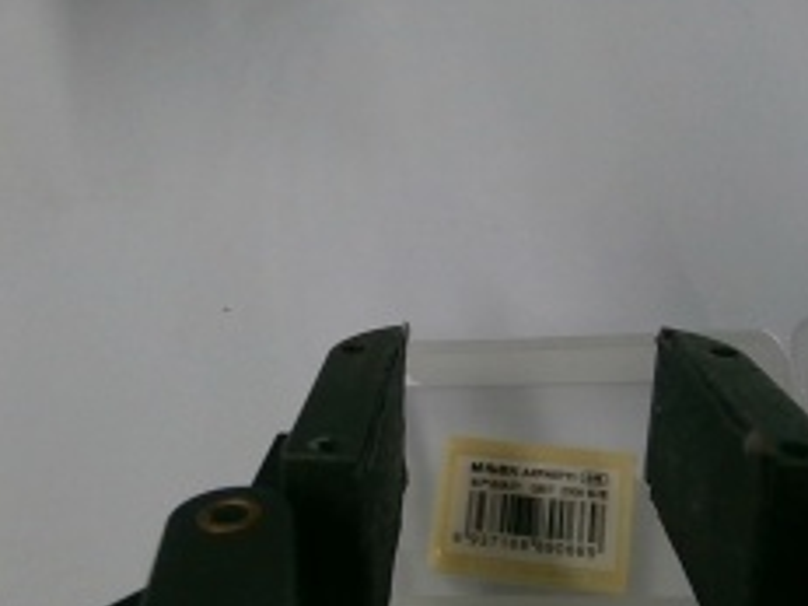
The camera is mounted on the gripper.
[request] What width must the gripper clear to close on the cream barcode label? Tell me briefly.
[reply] About 31 mm across.
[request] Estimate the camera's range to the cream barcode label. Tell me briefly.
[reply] It's about 129 mm away.
